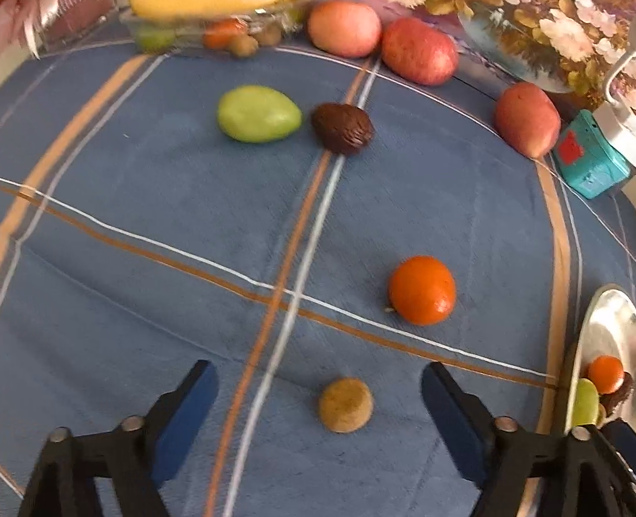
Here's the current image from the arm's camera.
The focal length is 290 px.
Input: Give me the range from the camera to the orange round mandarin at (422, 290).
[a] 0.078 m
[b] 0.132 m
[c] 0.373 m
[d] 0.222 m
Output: b
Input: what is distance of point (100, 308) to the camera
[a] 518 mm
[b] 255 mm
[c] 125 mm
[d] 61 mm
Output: c
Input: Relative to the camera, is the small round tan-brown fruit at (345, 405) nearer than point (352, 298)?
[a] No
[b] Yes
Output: b
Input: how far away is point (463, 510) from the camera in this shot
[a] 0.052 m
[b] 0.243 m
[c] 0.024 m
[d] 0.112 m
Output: d
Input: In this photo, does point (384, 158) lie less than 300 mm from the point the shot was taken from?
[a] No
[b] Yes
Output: b
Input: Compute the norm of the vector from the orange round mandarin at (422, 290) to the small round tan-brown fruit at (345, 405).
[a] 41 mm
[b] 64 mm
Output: b
